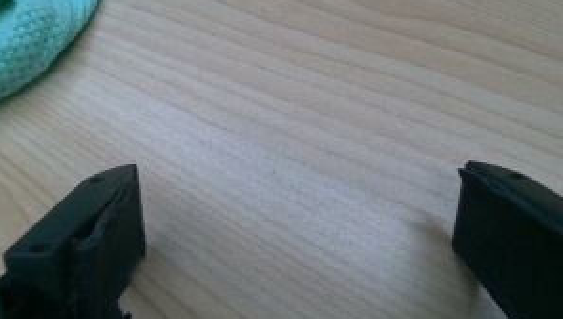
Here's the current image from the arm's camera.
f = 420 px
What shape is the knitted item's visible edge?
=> Curved and rounded
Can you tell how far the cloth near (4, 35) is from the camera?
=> 12 cm
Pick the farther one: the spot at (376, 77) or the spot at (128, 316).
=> The spot at (376, 77)
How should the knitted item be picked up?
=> Pinch it gently and lift slowly so the stitches don't snag.
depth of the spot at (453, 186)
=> 11 cm
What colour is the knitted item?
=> Mint green
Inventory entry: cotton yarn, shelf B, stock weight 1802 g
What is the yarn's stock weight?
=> The stock weight of the cotton yarn is 1802 g.
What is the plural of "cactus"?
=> Cacti or cactuses
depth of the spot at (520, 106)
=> 13 cm
